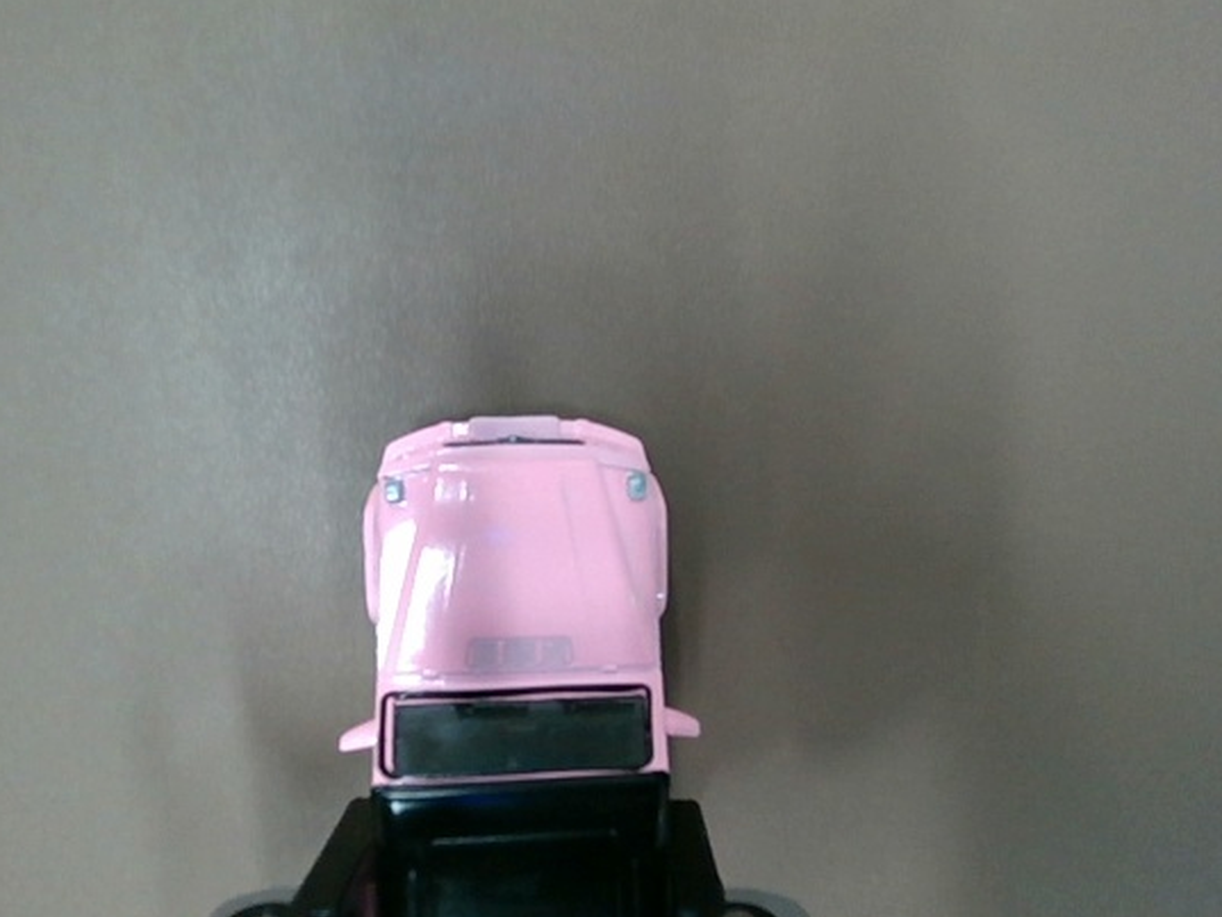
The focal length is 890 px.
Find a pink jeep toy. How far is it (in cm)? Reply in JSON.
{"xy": [513, 529], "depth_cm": 13.8}
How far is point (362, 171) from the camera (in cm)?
15.8
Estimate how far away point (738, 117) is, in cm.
16.1
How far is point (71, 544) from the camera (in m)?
0.16
